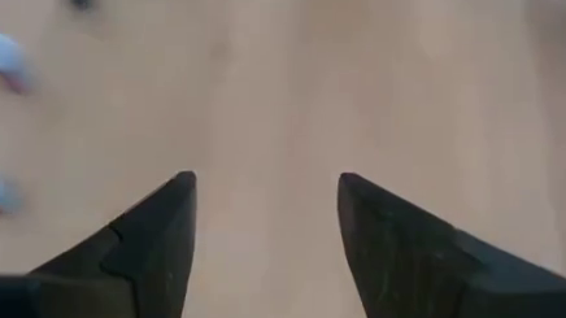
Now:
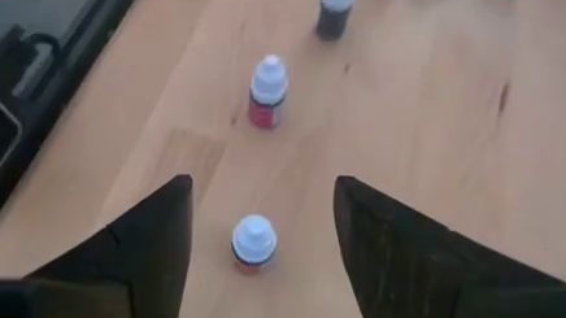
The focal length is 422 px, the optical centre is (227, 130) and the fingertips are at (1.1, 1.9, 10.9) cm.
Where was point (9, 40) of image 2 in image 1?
out of view
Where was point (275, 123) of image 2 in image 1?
[28, 88]
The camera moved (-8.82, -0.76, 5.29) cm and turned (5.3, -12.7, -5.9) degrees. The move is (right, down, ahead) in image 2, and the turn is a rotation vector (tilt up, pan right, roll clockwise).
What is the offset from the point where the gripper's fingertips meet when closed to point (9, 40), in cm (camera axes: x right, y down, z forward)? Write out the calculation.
Same point in image 1: out of view, so can't triangulate
Estimated depth ≈ 21.4 cm
Right of the camera = (x - centre x) * depth / focal length = (9 - 227) * 21.4 / 422 = -11.1 cm
Down from the camera = (y - centre y) * depth / focal length = (40 - 130) * 21.4 / 422 = -4.6 cm
From the fingertips = (right, down, depth) - fingertips = (-11.1, -4.6, 21.4) - (1.1, 1.9, 10.9) = (-12.2, -6.5, 10.5) cm
Is that point where the fingertips would close? no
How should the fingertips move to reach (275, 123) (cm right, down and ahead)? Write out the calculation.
Same point in image 1: (28, 88)
Lens distortion: small
Corrected for the turn = (28, 88) rotated by (-5.3, 12.7, 5.9) degrees = (137, 115)
Disparity in x = 137 - 275 = -138 px
Pixels from centre = 137 - 227 = -90 px
Depth = (focal length * move right - pixels from centre * move ahead) / disparity = (422 * (-8.82) - (-90) * 5.29) / (-138) = (-3722.04 - (-476.1)) / (-138) = -3245.94 / (-138) = 23.5 cm
Right of the camera = (x - centre x) * depth / focal length = (275 - 227) * 23.5 / 422 = 2.7 cm
Down from the camera = (y - centre y) * depth / focal length = (123 - 130) * 23.5 / 422 = -0.4 cm
From the fingertips = (right, down, depth) - fingertips = (2.7, -0.4, 23.5) - (1.1, 1.9, 10.9) = (1.6, -2.3, 12.6) cm
Is that point where the fingertips would close? no
